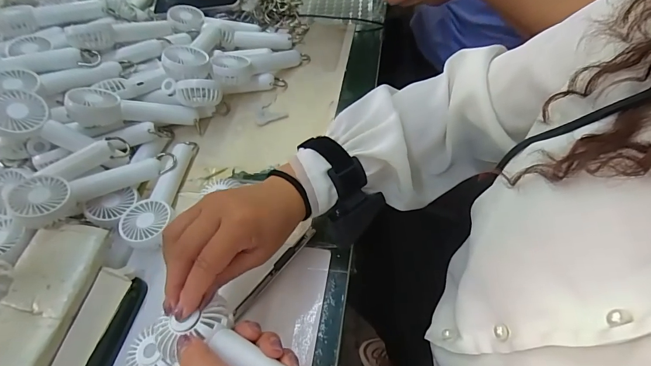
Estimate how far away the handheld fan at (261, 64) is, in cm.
54.5
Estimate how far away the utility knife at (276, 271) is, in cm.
38.1
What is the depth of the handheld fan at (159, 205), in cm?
44.2
